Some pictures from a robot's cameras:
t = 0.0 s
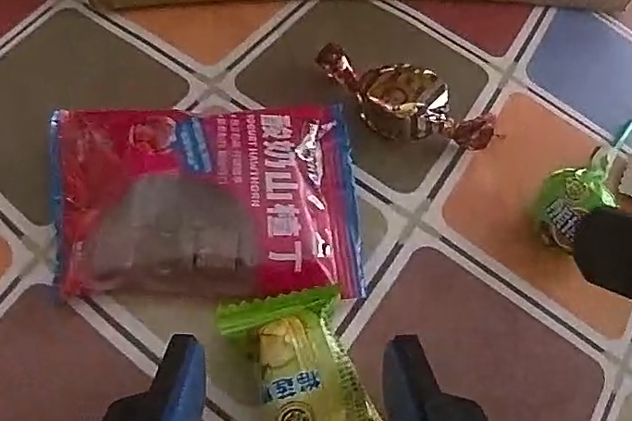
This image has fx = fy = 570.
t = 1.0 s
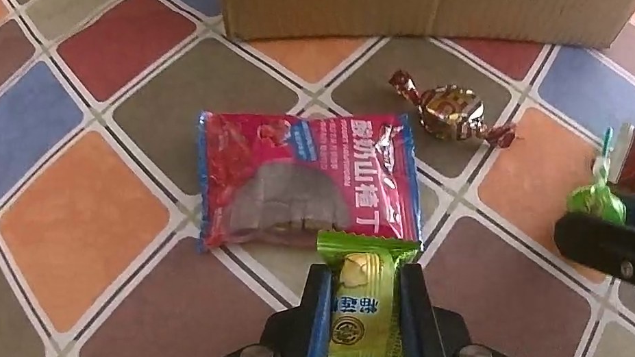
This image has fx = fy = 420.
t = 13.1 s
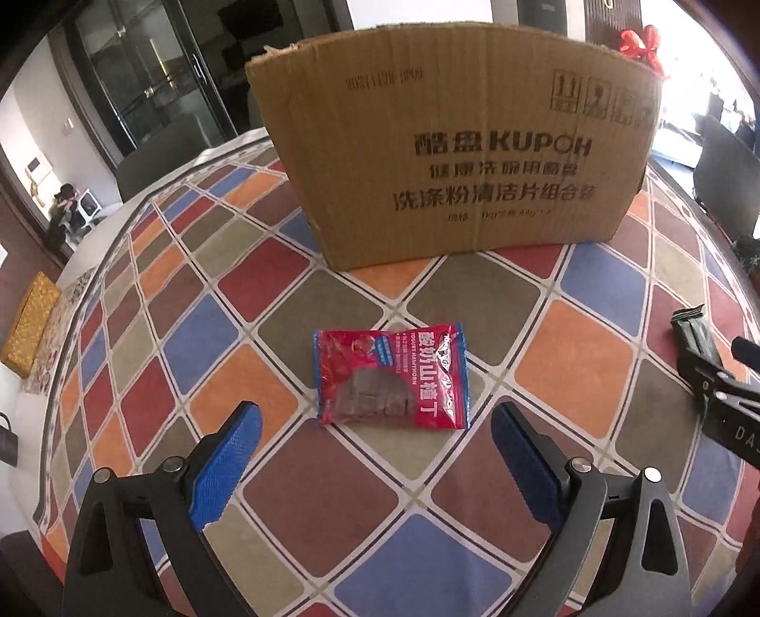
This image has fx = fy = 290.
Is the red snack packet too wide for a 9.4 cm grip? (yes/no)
no

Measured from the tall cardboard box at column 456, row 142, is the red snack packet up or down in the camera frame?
down

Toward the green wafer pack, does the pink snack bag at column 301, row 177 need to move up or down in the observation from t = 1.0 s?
down

